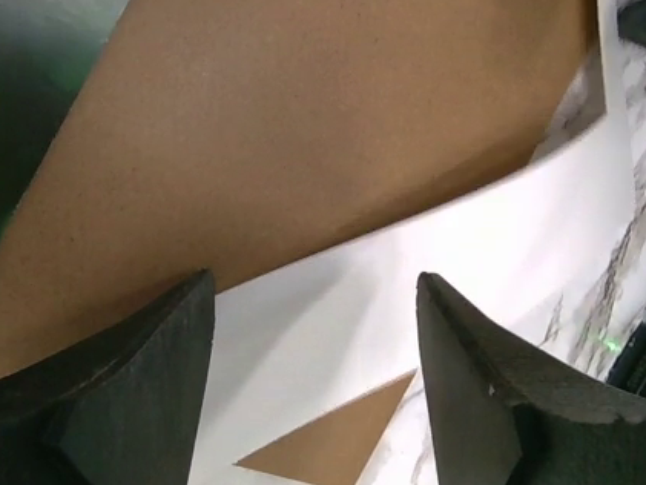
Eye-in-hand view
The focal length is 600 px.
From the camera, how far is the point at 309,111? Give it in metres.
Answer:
Its depth is about 0.157m.
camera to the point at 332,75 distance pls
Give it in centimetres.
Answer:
Looks like 15.7cm.
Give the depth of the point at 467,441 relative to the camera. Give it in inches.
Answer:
That's 3.6in.
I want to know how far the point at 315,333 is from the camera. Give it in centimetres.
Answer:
17.7cm.
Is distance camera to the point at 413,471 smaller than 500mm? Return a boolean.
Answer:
True
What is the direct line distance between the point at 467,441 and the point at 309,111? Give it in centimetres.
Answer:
approx 9.5cm
